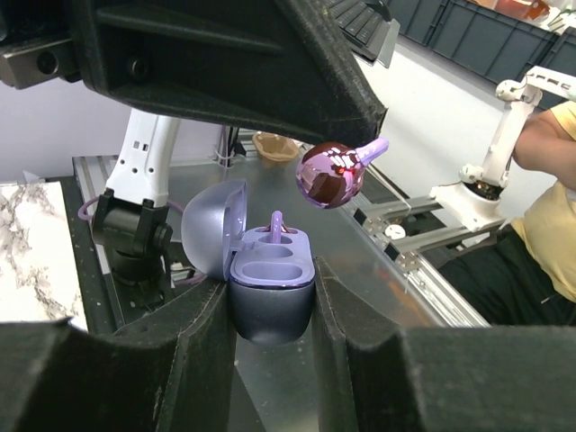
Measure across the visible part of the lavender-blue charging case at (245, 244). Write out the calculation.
True size ≈ 5.4 cm
Edges: (208, 188), (303, 330)
Size in the image = √((303 - 208)² + (330 - 188)²) = 171 px
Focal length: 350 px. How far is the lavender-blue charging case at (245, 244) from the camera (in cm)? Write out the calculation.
Distance = focal length · true size / size in the image = 350 · 5.4 / 171 = 11.1 cm
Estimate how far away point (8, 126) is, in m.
0.575
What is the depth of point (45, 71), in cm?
9.6
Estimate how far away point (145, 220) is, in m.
0.414
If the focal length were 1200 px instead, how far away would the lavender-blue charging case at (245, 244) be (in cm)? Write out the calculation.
Distance = focal length · true size / size in the image = 1200 · 5.4 / 171 = 37.9 cm
